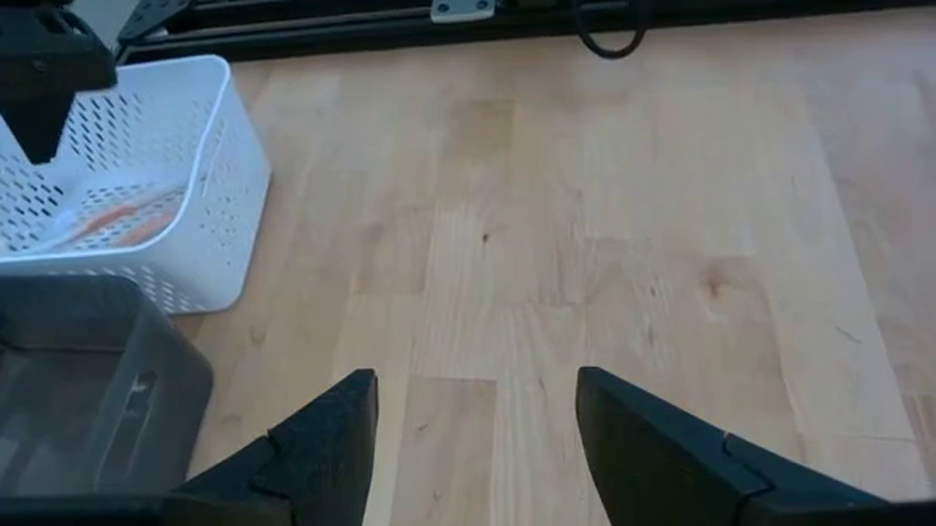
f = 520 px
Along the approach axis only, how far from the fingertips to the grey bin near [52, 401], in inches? 7.2 inches.
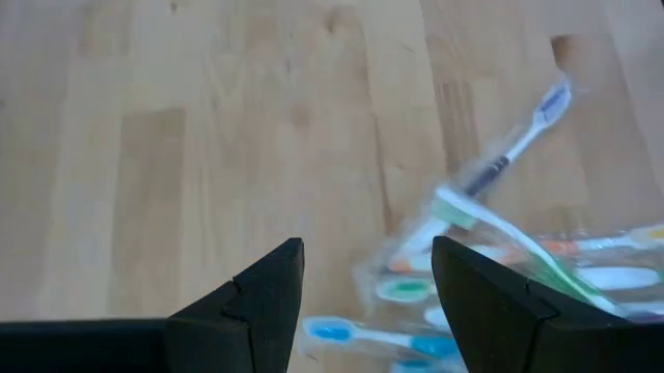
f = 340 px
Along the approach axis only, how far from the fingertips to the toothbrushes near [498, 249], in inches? 3.3 inches.
